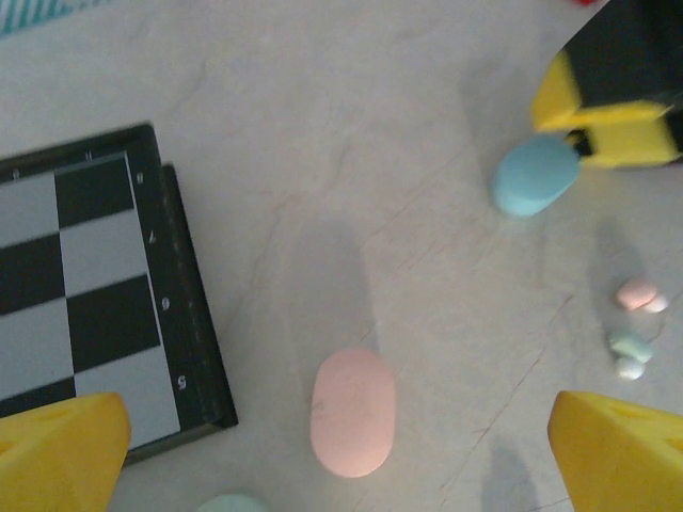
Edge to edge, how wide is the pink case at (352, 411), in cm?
4.1 cm.
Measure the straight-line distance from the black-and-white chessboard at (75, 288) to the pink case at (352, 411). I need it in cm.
15.0 cm.
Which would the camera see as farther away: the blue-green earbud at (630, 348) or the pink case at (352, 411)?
The blue-green earbud.
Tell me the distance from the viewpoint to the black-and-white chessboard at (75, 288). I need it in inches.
8.2 in.
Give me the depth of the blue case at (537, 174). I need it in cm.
26.1 cm.
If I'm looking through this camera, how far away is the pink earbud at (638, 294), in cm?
24.3 cm.
